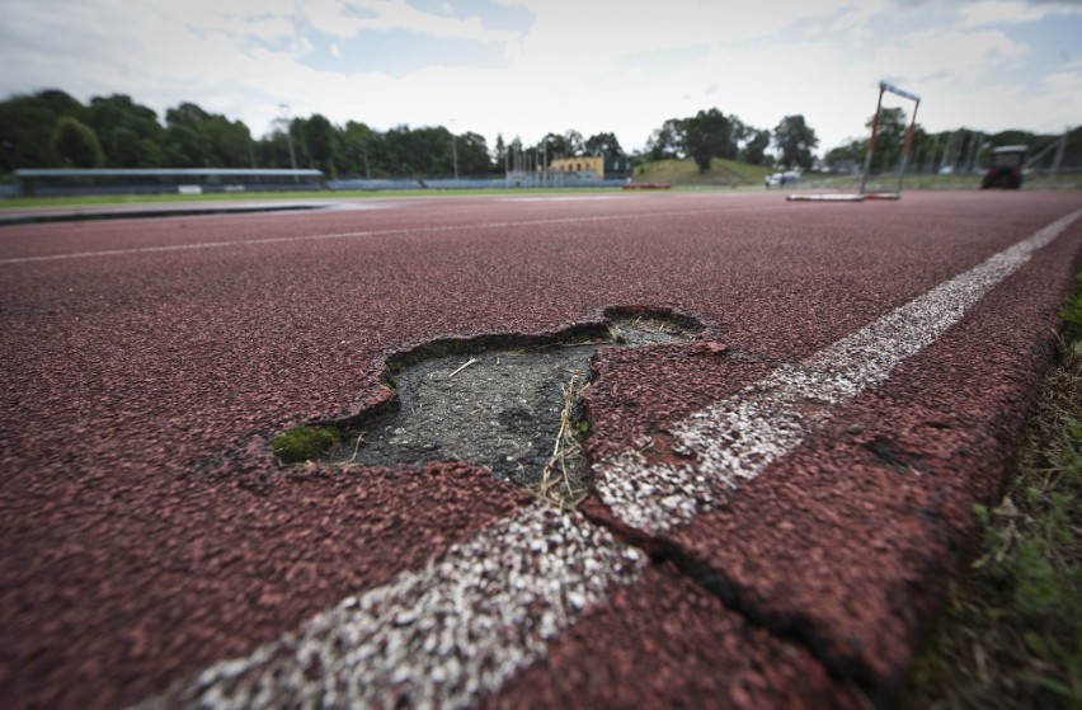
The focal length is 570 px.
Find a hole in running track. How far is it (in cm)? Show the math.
Location: (497, 408)
Endpoints: (280, 457), (699, 332)
Size in pixels = sqrt((699 - 280)**2 + (457 - 332)**2) = 437 px
Real size ~ 31.0 cm
Depth = focal length * real size / size in pixels = 570 * 31.0 / 437 = 40.4 cm
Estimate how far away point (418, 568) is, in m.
0.37
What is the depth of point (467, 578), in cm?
36.7
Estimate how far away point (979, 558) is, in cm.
37.1
